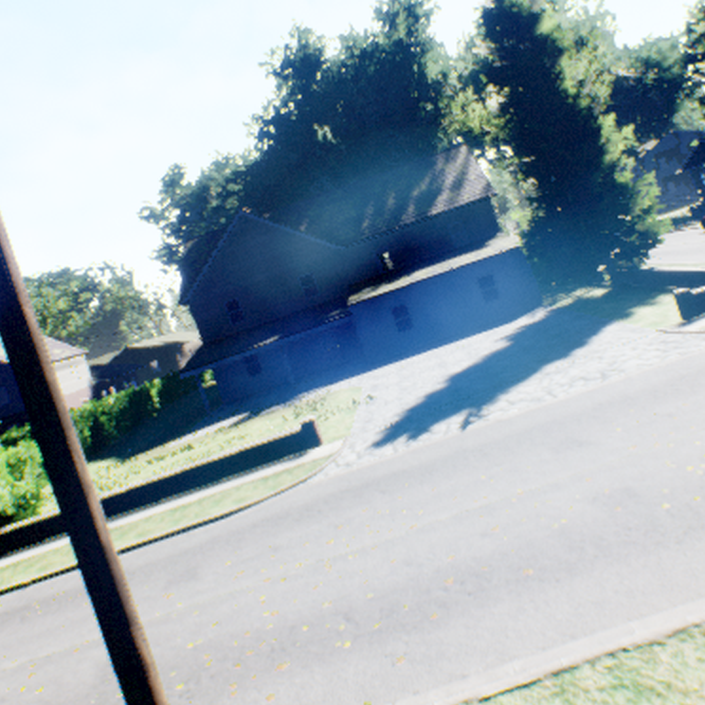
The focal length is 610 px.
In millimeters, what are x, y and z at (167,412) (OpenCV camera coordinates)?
(-13634, 4059, 47172)

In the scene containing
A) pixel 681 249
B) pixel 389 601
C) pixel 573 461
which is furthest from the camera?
pixel 681 249

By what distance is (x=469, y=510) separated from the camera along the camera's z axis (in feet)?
35.7

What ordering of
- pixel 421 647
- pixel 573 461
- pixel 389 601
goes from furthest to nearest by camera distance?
pixel 573 461, pixel 389 601, pixel 421 647

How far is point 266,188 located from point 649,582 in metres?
49.3

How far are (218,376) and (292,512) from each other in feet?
87.1

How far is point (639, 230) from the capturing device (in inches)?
1028

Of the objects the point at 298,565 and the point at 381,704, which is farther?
the point at 298,565

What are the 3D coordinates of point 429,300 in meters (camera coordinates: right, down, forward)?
(4.26, -3.03, 33.11)

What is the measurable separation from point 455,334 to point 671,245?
17.3 meters

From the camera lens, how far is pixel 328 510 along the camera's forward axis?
13489mm

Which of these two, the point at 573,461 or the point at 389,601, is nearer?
the point at 389,601

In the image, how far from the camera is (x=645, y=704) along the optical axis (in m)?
5.58

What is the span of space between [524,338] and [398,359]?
27.2ft

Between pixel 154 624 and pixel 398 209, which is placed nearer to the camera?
pixel 154 624

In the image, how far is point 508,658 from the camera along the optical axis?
7.00 meters

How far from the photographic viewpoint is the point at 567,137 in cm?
2562

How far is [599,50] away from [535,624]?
153 feet

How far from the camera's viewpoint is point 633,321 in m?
20.6

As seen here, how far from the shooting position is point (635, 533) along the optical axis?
27.2ft

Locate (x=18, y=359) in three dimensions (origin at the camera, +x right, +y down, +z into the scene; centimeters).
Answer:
(-201, 1, 383)

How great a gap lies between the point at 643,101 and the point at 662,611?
70.8 meters

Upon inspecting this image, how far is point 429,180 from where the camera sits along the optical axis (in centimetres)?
3964
